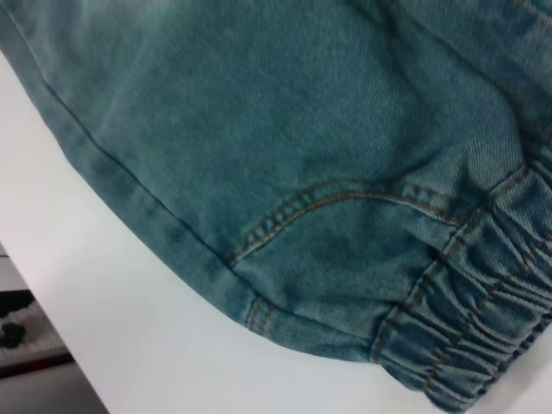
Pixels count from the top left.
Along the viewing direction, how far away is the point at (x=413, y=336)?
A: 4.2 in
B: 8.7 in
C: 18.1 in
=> B
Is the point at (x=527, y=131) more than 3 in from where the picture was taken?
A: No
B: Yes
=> B
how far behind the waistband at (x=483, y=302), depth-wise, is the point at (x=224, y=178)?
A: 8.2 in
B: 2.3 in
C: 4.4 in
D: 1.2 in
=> B
